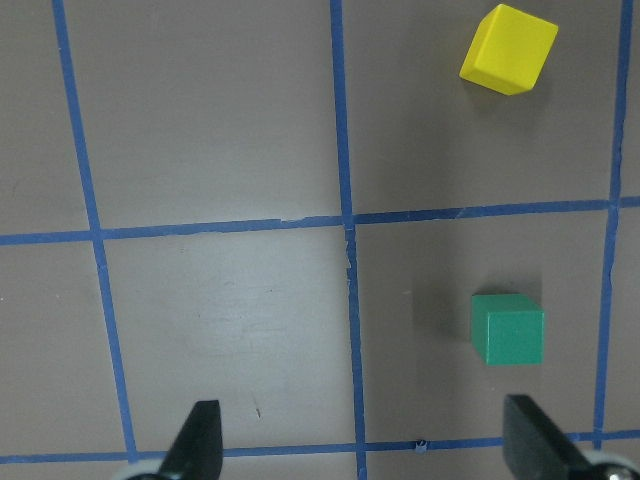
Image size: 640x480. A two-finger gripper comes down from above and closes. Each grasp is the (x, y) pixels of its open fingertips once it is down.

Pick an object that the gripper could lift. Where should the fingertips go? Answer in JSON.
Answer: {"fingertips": [[502, 281], [502, 367]]}

